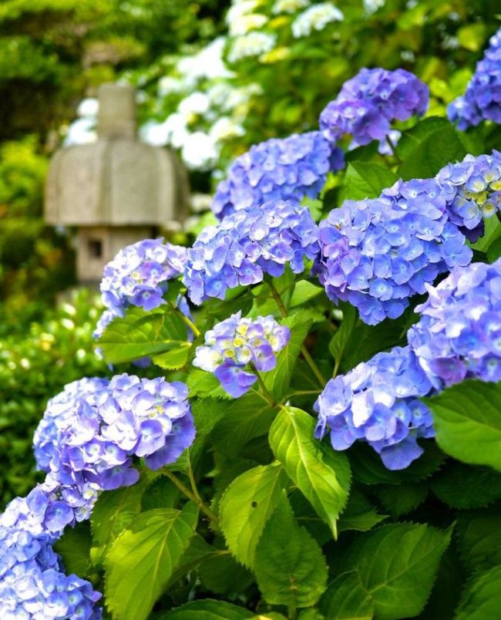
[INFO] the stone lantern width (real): 0.6 m
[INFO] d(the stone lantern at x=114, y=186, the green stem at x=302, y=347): 2.2 m
